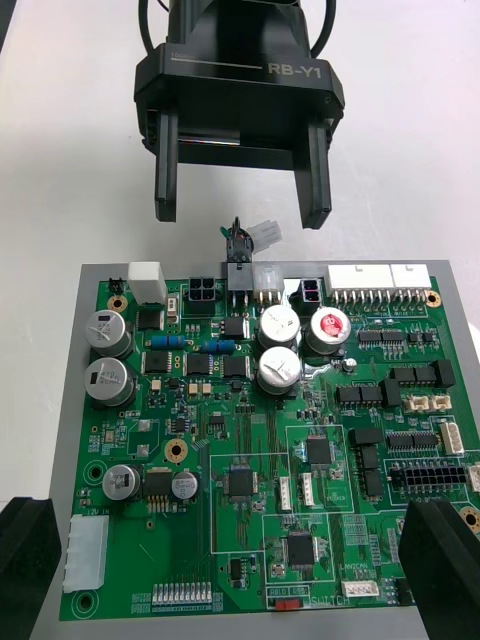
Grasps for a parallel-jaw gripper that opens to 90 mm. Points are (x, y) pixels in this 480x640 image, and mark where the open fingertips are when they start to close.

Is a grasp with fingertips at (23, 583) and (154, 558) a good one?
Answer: Yes

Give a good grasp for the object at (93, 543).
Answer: [[43, 550], [136, 547]]

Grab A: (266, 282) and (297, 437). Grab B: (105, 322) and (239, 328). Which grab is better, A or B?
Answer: A

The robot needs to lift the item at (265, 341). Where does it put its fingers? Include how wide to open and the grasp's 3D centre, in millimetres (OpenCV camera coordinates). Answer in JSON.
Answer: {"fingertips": [[247, 297], [303, 420]], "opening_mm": 62, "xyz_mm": [18, 15, 178]}

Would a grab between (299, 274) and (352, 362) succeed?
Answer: Yes

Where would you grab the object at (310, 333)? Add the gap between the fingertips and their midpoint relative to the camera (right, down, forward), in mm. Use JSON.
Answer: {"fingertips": [[275, 253], [357, 401]], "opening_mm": 82, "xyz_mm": [37, 0, 186]}

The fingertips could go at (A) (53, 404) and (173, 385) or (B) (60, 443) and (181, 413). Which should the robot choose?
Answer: A

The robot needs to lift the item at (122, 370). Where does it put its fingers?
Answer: [[68, 367], [157, 357]]

